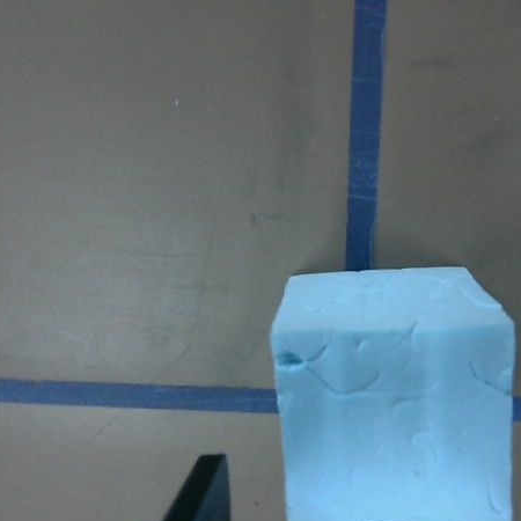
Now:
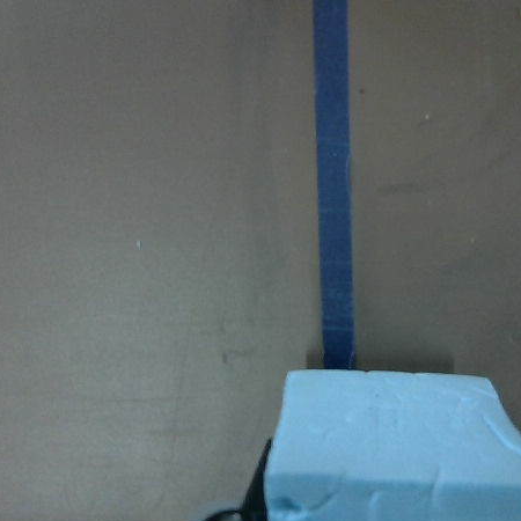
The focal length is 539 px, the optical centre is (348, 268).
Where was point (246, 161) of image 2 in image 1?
[285, 25]
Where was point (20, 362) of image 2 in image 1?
[58, 213]
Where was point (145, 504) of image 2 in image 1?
[171, 355]
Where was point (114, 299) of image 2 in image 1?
[151, 155]
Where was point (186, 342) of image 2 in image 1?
[218, 201]
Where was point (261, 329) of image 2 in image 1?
[289, 193]
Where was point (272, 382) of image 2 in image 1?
[297, 245]
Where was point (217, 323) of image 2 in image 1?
[248, 185]
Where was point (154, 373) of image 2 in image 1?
[186, 230]
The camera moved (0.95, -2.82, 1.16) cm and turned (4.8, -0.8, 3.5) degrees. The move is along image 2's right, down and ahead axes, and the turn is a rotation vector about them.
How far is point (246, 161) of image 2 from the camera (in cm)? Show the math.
Same point in image 1: (285, 25)
Lens distortion: small
Without the rotation = (285, 25) rotated by (-4.8, 0.8, -3.5) degrees = (282, 82)
Shift in y = 82 − 161 = -79 px
Pixels from centre = 82 − 268 = -186 px
Depth = (focal length × move down − pixels from centre × move ahead) / shift = (539 × (-2.82) − (-186) × 1.16) / (-79) = (-1519.98 − (-215.76)) / (-79) = -1304.22 / (-79) = 16.5 cm
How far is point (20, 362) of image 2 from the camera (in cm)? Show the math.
Same point in image 1: (58, 213)
Lens distortion: small
Without the rotation = (58, 213) rotated by (-4.8, 0.8, -3.5) degrees = (67, 276)
Shift in y = 276 − 362 = -86 px
Pixels from centre = 276 − 268 = 8 px
Depth = (focal length × move down − pixels from centre × move ahead) / shift = (539 × (-2.82) − 8 × 1.16) / (-86) = (-1519.98 − 9.28) / (-86) = -1529.26 / (-86) = 17.8 cm
